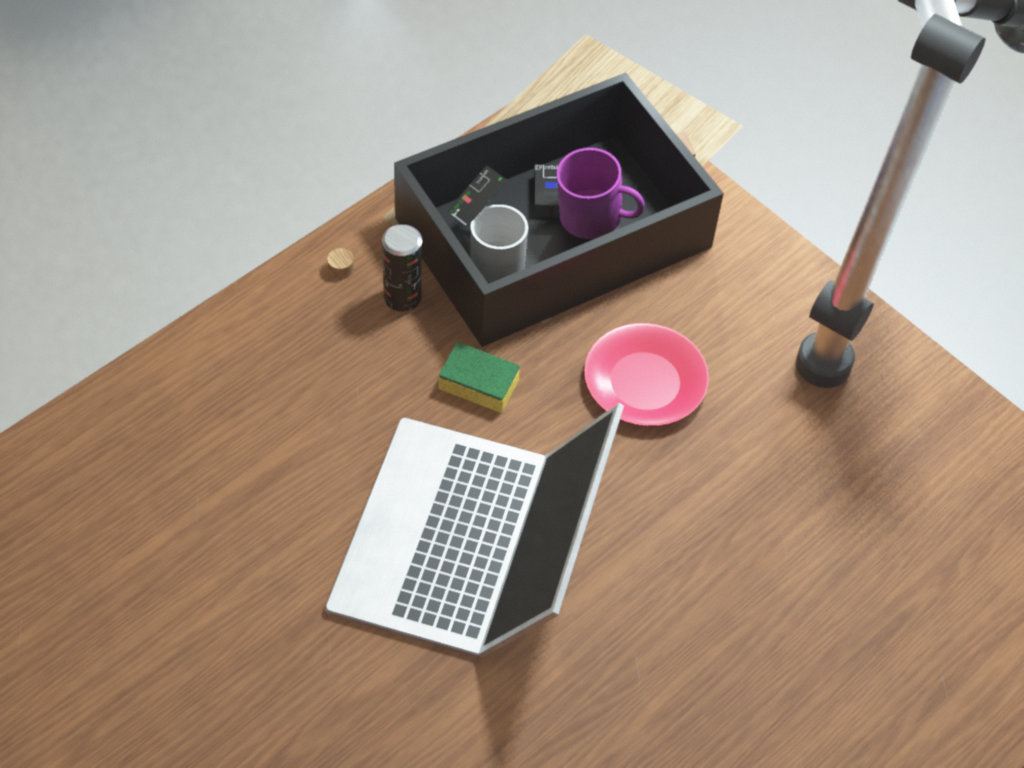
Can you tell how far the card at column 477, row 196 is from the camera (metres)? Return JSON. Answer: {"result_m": 2.45}
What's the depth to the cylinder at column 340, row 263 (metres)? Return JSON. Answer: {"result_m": 2.46}
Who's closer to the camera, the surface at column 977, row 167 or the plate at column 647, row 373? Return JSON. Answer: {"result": "plate at column 647, row 373"}
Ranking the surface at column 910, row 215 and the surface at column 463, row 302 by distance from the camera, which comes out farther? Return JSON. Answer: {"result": "surface at column 910, row 215"}
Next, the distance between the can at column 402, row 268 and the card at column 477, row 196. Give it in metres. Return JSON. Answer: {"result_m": 0.17}
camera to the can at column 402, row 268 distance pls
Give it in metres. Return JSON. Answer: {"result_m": 2.36}
